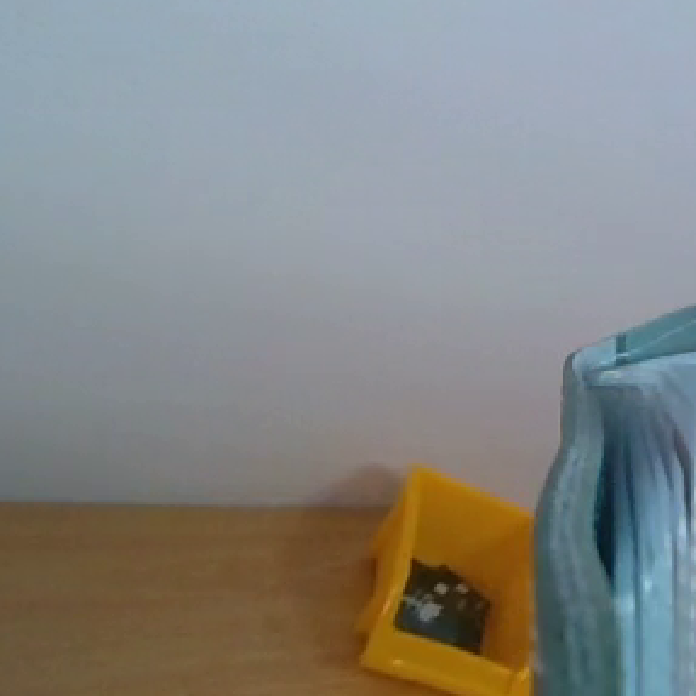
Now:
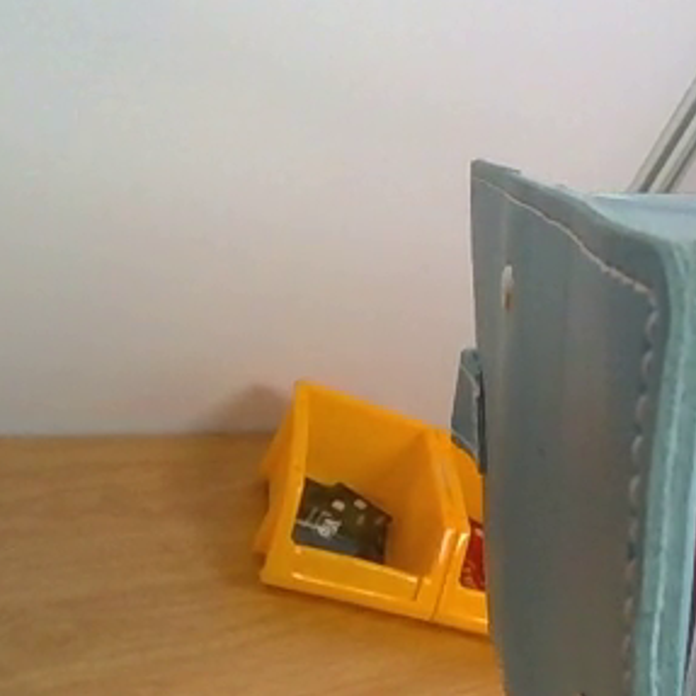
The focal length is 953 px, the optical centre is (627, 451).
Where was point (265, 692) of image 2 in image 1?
out of view
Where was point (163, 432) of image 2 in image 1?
[282, 506]
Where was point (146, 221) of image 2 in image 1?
[283, 313]
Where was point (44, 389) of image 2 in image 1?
[178, 463]
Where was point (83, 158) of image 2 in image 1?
[232, 256]
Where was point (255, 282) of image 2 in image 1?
[379, 370]
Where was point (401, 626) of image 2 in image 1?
out of view
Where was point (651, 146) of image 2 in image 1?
out of view
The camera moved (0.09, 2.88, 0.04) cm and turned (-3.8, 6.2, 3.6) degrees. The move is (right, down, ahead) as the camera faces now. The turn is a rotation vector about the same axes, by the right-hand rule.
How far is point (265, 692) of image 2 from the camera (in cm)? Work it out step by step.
Match in image 1: out of view, so can't triangulate
Depth ≈ 56.7 cm
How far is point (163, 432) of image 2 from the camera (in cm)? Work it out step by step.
Match in image 1: (282, 506)
Lens distortion: small
With the camera's turn undone = (282, 506) rotated by (3.8, -6.2, -3.6) degrees = (164, 470)
Disparity in y = 470 − 432 = 38 px
Pixels from centre = 470 − 451 = 19 px
Depth = (focal length × move down − pixels from centre × move ahead) / disparity = (953 × 2.88 − 19 × 0.04) / 38 = (2744.64 − 0.76) / 38 = 2743.88 / 38 = 72.2 cm
